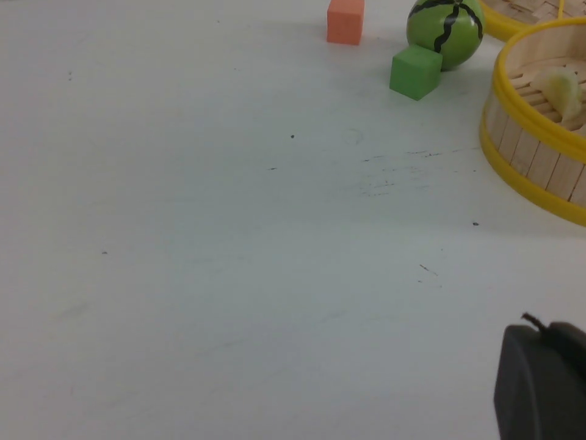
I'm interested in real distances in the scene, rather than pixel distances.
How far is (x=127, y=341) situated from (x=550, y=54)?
1.438ft

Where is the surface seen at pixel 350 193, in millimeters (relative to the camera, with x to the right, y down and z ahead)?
(45, -21, 431)

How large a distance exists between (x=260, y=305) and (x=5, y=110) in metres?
0.334

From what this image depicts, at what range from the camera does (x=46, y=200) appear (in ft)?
1.424

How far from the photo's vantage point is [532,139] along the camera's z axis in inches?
15.50

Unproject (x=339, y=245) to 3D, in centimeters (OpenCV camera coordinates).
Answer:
(3.3, 1.9, 39.1)

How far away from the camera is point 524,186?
417mm

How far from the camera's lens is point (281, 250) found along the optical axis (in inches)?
15.34

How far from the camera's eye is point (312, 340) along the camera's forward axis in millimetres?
335

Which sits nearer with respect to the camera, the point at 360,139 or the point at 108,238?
the point at 108,238

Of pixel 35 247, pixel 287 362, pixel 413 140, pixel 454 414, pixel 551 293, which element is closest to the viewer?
pixel 454 414

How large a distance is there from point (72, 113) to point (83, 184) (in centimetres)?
10.6

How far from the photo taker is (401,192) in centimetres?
42.9

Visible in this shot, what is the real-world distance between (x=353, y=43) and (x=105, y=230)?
0.342 m

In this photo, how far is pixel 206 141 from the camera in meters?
0.485

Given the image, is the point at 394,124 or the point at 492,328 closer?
the point at 492,328

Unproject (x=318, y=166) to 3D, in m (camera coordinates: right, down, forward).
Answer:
(0.022, -0.044, 0.456)

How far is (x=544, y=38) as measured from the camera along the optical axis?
49.0cm

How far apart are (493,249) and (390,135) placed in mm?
149

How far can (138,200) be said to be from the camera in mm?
431

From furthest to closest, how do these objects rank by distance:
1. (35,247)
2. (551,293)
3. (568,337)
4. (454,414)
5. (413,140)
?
(413,140)
(35,247)
(551,293)
(454,414)
(568,337)

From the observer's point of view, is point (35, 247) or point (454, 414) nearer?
point (454, 414)

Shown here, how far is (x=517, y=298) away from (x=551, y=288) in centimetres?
2.6
